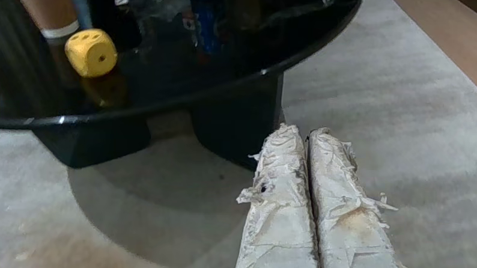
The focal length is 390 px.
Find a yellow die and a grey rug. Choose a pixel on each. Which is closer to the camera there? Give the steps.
Yellow die: at (89, 47), depth: about 52.4 cm
Grey rug: at (75, 255), depth: about 85.7 cm
Depths: 52.4 < 85.7
Closer to the camera: yellow die
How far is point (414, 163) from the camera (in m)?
0.98
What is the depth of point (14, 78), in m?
0.57
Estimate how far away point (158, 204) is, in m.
0.94
